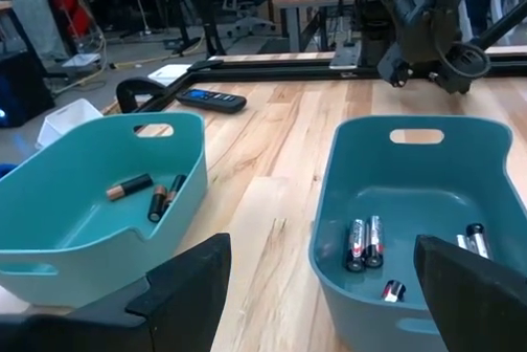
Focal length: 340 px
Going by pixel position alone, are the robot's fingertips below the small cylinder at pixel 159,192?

Yes

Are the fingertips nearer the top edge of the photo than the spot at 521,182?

No

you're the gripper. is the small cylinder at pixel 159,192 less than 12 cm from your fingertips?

No

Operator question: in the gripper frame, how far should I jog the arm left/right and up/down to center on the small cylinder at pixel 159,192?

15.4 cm left / 6.8 cm down

